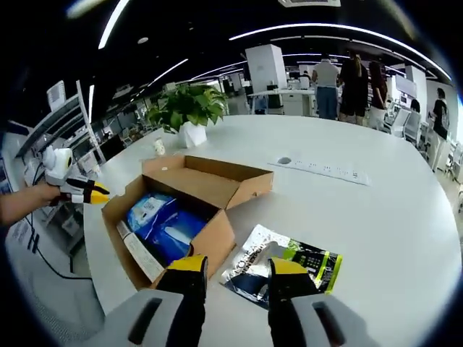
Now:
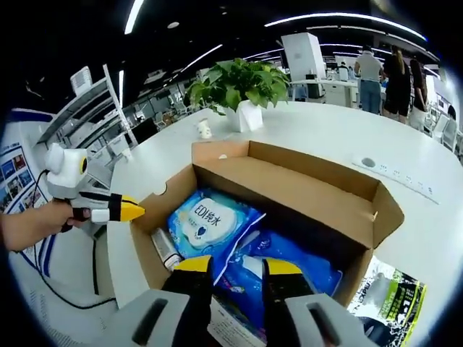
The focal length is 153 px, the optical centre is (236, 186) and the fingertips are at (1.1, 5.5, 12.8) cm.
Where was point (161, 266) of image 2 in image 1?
[122, 242]
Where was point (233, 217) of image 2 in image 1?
[161, 204]
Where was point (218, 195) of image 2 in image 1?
[158, 195]
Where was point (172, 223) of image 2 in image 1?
[130, 216]
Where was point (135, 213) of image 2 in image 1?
[102, 200]
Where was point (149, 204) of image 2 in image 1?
[114, 202]
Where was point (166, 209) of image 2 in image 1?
[126, 206]
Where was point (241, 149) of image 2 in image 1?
[178, 162]
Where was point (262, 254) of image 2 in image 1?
[175, 224]
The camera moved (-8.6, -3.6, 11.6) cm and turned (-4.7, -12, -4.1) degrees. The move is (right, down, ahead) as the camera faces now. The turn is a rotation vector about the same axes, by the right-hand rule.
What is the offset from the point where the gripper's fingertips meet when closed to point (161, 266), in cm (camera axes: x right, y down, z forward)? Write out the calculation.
Same point in image 1: (122, 242)
Lens distortion: large, but it has little effect on this depth
Corrected for the turn = (122, 242) rotated by (4.7, 12, 4.1) degrees = (165, 216)
Parallax in y = 216 - 266 = -50 px
Pixels from centre = 216 - 186 = 30 px
Depth = (focal length × move down - pixels from centre × move ahead) / parallax = (153 × (-3.6) - 30 × 11.6) / (-50) = (-550.8 - 348) / (-50) = -898.8 / (-50) = 18.0 cm
Right of the camera ≈ -10.8 cm
Down from the camera ≈ 11.5 cm
From the fingertips = (right, down, depth) - fingertips = (-10.8, 11.5, 18.0) - (1.1, 5.5, 12.8) = (-11.9, 6.0, 5.2) cm
Between the fingers? no
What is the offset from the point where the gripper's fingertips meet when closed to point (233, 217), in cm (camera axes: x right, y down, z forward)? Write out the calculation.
Same point in image 1: (161, 204)
Lens distortion: too large to triangulate
Depth by eye ≈ 18.8 cm
Right of the camera = (x - centre x) × depth / focal length = (233 - 236) × 18.8 / 153 = -0.4 cm
Down from the camera = (y - centre y) × depth / focal length = (217 - 186) × 18.8 / 153 = 3.8 cm
From the fingertips = (right, down, depth) - fingertips = (-0.4, 3.8, 18.8) - (1.1, 5.5, 12.8) = (-1.5, -1.7, 6.0) cm
Between the fingers? no
